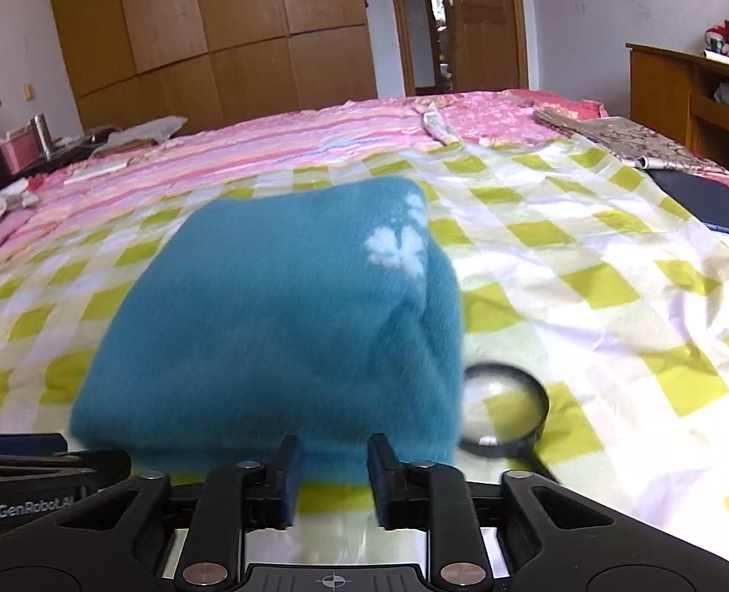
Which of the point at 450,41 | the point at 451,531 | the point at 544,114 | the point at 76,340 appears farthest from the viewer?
the point at 450,41

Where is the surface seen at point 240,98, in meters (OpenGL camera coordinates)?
(-0.656, 1.098, -2.170)

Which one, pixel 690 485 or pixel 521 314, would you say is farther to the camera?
pixel 521 314

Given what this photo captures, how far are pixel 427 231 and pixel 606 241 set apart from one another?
0.690 ft

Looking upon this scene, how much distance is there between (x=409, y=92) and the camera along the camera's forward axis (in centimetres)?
277.7

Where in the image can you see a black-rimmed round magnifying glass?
(503, 406)

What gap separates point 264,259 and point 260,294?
3.1 cm

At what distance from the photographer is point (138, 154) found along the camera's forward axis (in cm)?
122.5

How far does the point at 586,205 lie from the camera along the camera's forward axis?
471 mm

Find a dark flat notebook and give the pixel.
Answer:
(712, 206)

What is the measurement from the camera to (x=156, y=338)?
0.23 meters

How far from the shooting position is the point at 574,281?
13.12 inches

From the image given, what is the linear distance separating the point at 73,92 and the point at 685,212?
278.6cm

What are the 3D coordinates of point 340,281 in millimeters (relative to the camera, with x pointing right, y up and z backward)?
(-13, 8, -251)

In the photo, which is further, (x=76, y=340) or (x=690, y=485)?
(x=76, y=340)

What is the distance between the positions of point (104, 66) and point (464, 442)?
2654mm

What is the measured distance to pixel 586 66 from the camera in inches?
86.11

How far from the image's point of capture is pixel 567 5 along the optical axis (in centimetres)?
212.4

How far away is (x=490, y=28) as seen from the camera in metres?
2.41
